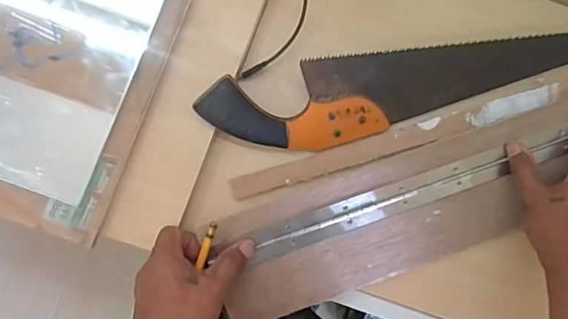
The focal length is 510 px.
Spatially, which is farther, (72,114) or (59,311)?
(59,311)

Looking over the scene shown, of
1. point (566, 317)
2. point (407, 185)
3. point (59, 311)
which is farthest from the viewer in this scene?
point (59, 311)

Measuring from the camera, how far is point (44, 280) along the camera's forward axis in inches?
54.51

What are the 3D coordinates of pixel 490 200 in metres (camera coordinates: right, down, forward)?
(0.218, 0.043, 0.514)

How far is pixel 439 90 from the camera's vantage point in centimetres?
52.8

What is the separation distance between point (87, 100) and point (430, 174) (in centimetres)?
34.5

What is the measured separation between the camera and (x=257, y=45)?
549 millimetres

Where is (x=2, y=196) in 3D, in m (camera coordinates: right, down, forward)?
(-0.266, 0.035, 0.522)

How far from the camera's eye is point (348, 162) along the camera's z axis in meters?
0.532

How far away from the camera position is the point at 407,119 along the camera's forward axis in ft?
1.751

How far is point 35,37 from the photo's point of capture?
52.2 cm

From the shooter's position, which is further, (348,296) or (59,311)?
(59,311)

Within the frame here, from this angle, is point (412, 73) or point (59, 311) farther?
point (59, 311)

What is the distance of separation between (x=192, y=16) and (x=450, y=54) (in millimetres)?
269

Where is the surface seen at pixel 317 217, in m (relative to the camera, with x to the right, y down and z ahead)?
(0.035, 0.057, 0.504)

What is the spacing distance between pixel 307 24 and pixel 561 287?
14.60 inches

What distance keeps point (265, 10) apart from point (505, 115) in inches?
11.07

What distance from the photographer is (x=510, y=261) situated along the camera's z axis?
52.7 cm

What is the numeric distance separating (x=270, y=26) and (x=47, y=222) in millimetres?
296

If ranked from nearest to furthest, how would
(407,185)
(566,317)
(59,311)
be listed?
(566,317)
(407,185)
(59,311)

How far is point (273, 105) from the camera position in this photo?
21.55 inches

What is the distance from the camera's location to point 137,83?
0.523m

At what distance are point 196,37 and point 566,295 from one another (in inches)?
16.91
